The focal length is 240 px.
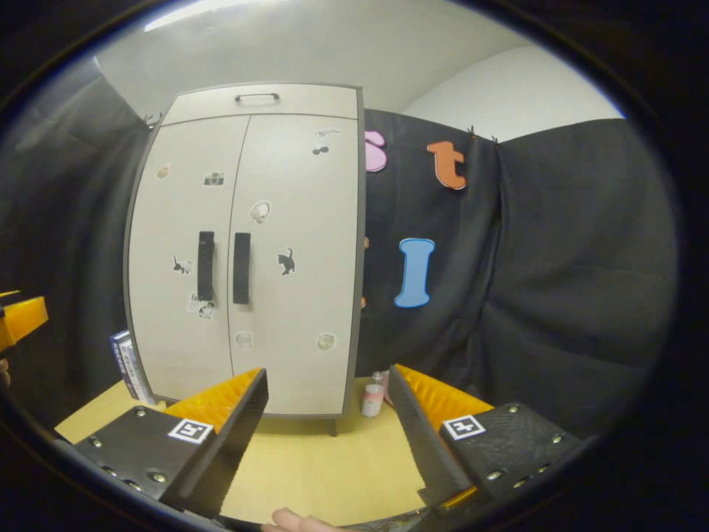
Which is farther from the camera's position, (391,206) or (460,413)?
(391,206)

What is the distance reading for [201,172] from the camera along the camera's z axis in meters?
0.379

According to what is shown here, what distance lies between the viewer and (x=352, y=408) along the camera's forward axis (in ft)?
2.236

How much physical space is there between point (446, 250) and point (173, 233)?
929 millimetres

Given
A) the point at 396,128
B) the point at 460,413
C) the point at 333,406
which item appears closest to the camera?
the point at 460,413

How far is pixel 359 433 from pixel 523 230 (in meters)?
1.060

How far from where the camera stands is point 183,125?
13.93 inches

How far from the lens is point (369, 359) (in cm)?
93.9

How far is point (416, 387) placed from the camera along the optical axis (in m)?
0.123

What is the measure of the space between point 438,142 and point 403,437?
4.230ft

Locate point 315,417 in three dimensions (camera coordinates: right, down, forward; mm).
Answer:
(-86, 442, 484)

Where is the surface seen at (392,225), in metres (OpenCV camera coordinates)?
(0.149, -0.175, 0.892)

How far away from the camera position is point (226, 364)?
0.424 metres

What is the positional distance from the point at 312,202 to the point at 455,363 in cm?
107.0

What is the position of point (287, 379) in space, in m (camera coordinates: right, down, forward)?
(-0.142, 0.287, 0.454)

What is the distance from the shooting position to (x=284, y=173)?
0.425m

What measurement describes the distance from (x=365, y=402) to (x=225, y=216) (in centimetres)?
73.4

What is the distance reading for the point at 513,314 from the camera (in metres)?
0.822

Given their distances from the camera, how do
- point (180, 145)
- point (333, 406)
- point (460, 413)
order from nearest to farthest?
1. point (460, 413)
2. point (180, 145)
3. point (333, 406)

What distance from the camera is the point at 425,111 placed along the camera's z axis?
1.556m

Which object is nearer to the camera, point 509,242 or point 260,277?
point 260,277

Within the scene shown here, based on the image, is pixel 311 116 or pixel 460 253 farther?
pixel 460 253

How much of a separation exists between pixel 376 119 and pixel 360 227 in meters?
0.781
